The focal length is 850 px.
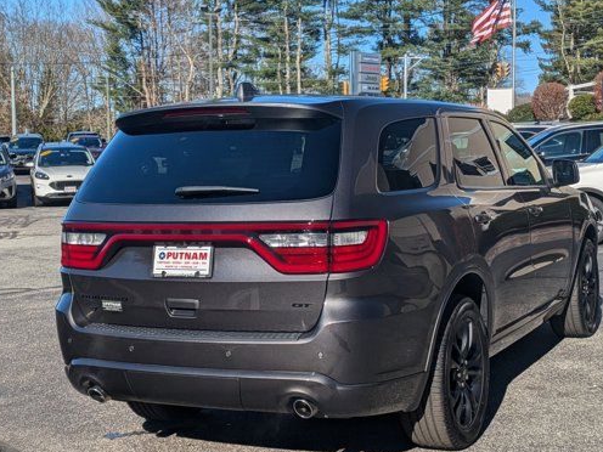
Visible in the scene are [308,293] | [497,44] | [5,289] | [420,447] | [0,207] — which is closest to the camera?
[308,293]

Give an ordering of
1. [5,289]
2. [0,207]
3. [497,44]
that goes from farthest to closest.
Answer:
[497,44] > [0,207] > [5,289]

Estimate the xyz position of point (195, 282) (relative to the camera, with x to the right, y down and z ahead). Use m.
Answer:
(-0.47, 0.25, 3.78)

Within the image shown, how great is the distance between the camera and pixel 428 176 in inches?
169

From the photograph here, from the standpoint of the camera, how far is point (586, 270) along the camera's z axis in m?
6.55

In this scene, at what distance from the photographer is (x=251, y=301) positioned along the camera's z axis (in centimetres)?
368

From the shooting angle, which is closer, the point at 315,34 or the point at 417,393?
the point at 417,393

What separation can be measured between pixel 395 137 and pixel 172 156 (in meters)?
1.10

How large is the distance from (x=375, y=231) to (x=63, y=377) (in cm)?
326

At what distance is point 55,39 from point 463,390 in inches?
2918

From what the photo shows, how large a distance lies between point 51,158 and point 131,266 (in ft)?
65.7

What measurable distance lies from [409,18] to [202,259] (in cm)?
4689

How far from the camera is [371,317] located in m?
3.59

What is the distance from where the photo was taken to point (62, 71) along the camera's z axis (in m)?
74.8

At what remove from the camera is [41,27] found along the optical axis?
72.9 metres

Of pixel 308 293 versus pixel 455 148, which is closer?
pixel 308 293

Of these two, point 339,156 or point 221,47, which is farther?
point 221,47

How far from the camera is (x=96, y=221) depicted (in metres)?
4.09

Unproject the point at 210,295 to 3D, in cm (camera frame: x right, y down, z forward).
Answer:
(-40, 31, 375)

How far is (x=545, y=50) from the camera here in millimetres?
38829

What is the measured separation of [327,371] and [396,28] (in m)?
47.9

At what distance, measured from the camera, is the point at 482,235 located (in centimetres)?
452

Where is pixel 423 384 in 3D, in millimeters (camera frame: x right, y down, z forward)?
(569, 738, 3932)
